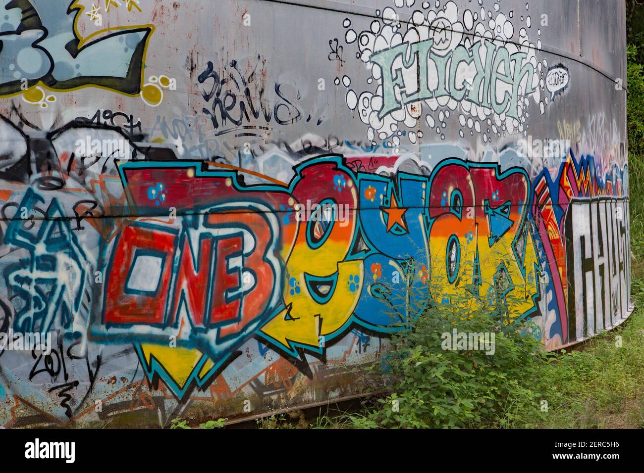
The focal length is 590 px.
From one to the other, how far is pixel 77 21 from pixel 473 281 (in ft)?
16.4

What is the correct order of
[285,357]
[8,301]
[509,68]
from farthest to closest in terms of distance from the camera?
1. [509,68]
2. [285,357]
3. [8,301]

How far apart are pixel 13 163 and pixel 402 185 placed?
3836mm

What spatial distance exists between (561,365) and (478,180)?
8.30ft

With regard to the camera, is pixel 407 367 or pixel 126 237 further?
pixel 407 367

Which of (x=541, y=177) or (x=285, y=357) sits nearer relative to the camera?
(x=285, y=357)

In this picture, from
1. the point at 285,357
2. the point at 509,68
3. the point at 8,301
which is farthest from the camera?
the point at 509,68

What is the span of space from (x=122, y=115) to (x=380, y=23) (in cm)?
301

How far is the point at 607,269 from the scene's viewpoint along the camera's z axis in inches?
400

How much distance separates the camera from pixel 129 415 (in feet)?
16.4

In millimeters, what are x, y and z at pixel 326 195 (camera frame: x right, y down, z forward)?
(43, -417, 5984)

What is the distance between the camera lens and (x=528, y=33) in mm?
8047

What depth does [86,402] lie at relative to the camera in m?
4.84

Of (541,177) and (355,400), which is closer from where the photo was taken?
(355,400)

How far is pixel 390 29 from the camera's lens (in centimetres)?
645

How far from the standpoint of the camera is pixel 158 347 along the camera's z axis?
5098mm

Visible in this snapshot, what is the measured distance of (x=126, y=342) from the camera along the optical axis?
196 inches

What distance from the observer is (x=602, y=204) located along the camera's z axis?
10133 mm

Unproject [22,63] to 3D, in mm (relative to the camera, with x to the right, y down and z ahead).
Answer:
(-2381, -1377, 4668)

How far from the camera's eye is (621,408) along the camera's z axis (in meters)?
6.63

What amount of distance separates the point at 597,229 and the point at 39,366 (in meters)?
8.63

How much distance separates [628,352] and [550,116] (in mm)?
3650

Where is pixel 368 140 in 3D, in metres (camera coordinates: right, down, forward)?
(0.50, -1.03, 6.29)
